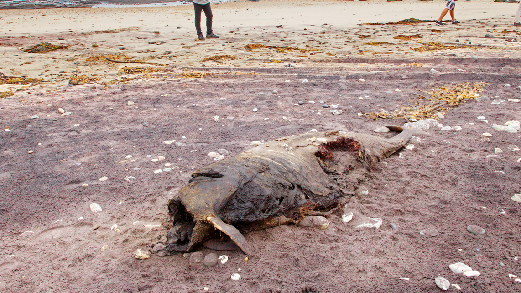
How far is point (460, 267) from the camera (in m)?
2.42
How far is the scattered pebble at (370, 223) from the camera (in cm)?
289.6
